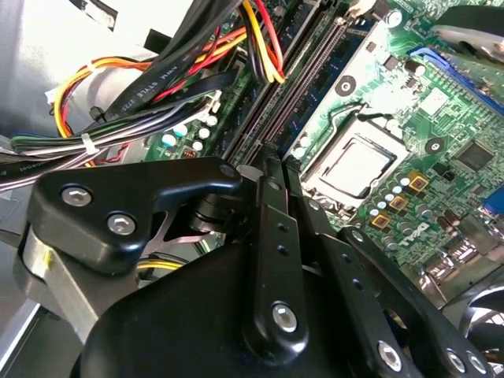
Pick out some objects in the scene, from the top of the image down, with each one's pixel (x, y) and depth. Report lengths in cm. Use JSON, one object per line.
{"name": "black cable bundle", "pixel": [201, 19], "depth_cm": 9.5}
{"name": "blue RAM module", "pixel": [429, 54], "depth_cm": 15.1}
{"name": "yellow and red wire", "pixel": [272, 59], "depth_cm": 11.0}
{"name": "black cable bundle", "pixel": [197, 90], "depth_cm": 12.3}
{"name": "black cable bundle", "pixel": [131, 132], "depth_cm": 11.9}
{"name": "green computer motherboard", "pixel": [450, 159], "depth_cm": 20.2}
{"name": "black cable bundle", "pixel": [13, 176], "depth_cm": 11.2}

